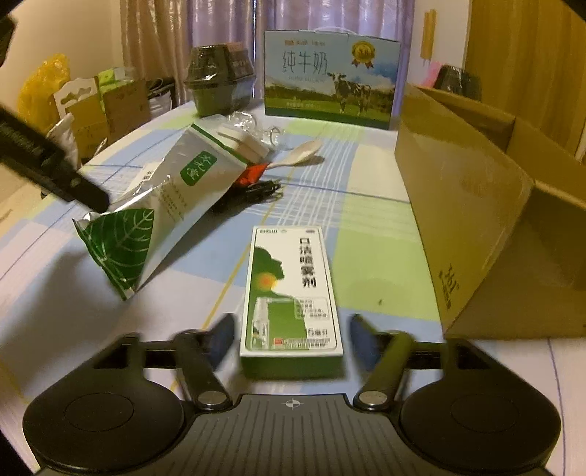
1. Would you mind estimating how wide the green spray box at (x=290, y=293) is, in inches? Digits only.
2.1
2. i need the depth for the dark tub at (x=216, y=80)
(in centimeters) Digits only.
46.5
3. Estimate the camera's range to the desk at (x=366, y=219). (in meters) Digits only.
0.279
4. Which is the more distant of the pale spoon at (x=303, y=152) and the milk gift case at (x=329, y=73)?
milk gift case
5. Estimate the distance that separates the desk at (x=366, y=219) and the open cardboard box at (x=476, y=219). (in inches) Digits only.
5.6
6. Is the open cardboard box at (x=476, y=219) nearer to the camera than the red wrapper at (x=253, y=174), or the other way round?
open cardboard box
